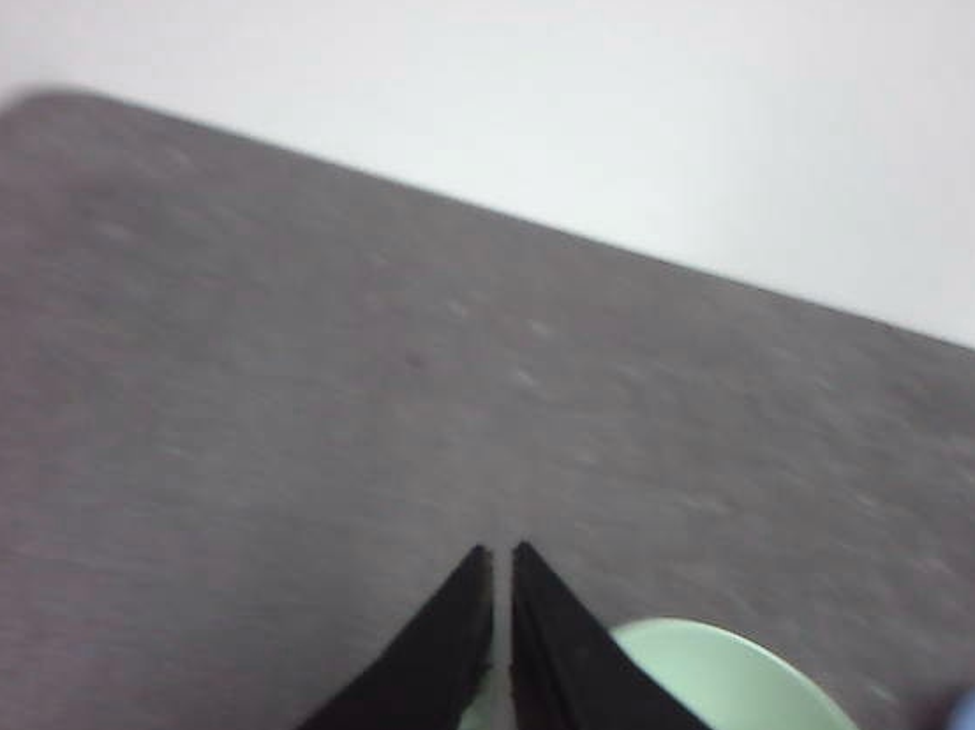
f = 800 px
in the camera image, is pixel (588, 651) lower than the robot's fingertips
yes
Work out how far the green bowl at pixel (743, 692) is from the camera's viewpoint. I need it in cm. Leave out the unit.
35.0
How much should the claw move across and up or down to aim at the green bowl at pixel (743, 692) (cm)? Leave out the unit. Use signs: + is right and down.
+10.3, +18.0
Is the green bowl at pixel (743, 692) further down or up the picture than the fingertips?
down
